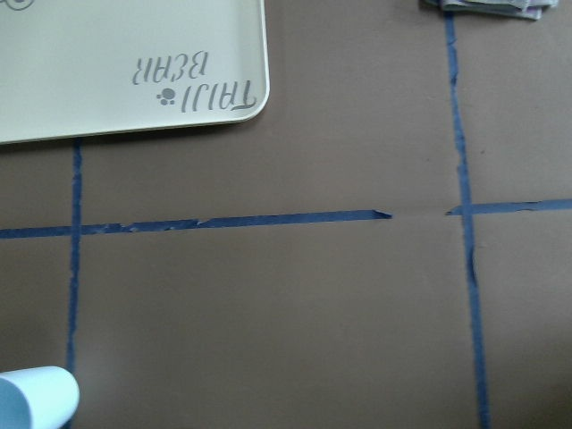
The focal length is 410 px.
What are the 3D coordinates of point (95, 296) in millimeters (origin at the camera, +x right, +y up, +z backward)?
(-193, -84, -415)

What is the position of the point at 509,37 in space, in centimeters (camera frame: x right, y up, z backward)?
(23.6, 18.6, -43.6)

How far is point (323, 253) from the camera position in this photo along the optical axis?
0.412m

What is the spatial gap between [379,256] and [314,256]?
0.212 feet

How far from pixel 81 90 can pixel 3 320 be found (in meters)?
0.251

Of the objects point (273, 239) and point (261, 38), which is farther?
point (261, 38)

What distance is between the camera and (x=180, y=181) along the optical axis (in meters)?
0.428

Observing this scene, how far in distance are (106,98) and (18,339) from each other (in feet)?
0.859

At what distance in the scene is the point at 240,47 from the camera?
0.445 meters

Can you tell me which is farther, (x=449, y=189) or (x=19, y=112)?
(x=19, y=112)

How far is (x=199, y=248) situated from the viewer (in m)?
0.417

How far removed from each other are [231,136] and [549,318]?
1.183 ft

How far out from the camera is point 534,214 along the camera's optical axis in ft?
1.343

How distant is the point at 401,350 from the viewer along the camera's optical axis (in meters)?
0.396

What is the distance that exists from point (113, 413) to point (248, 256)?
7.85 inches

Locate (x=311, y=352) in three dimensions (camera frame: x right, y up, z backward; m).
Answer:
(0.024, -0.135, -0.399)

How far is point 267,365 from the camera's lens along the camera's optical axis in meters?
0.399

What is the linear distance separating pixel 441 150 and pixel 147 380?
371 mm

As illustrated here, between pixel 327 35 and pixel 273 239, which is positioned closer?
pixel 273 239

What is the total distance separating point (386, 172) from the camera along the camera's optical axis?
0.421 m

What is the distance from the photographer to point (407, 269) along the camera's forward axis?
0.407 m
